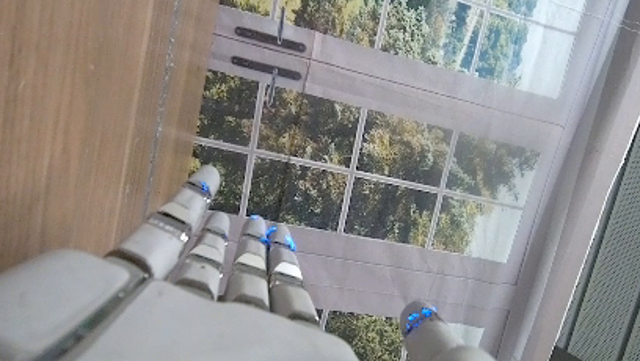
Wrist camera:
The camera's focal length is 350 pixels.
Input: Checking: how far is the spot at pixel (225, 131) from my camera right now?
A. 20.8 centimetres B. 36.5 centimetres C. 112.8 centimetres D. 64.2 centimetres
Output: D. 64.2 centimetres
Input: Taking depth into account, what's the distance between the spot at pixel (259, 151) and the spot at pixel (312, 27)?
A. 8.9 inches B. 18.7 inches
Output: A. 8.9 inches
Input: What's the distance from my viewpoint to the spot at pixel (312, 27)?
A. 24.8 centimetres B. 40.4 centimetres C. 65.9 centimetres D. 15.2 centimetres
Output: C. 65.9 centimetres
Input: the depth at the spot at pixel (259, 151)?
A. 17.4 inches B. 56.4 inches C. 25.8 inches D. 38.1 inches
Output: C. 25.8 inches
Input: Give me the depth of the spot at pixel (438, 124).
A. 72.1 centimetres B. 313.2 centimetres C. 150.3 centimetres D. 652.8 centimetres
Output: A. 72.1 centimetres
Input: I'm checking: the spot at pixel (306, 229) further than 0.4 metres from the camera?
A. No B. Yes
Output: B. Yes
